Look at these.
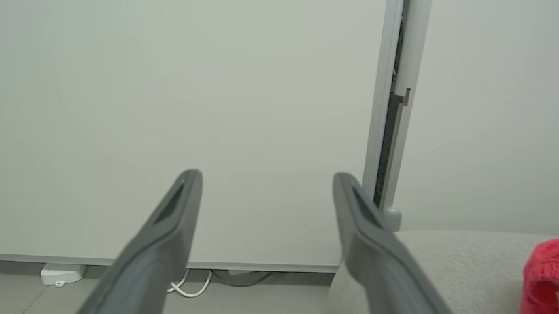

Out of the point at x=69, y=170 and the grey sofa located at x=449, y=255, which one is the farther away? point at x=69, y=170
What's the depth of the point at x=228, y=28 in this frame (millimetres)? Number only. 598
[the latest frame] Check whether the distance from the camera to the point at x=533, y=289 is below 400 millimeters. yes
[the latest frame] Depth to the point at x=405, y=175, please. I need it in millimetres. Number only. 703
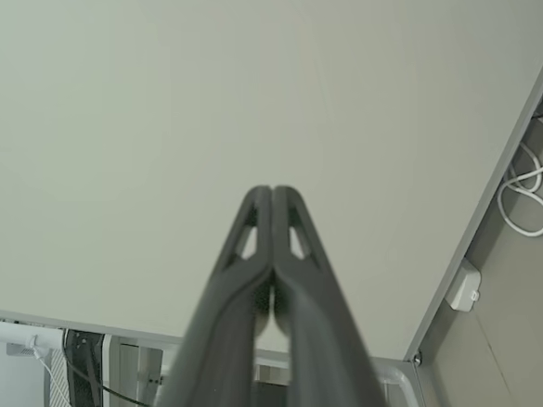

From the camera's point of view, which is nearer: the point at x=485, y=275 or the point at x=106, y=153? point at x=106, y=153
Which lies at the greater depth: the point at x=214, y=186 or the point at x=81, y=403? point at x=81, y=403
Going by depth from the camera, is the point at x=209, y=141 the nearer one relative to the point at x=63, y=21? no
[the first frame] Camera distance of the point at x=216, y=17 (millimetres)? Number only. 591
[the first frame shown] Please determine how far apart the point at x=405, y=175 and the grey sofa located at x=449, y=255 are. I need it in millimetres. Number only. 325
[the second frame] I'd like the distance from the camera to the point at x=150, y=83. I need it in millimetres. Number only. 704
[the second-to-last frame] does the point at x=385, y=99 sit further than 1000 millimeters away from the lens no
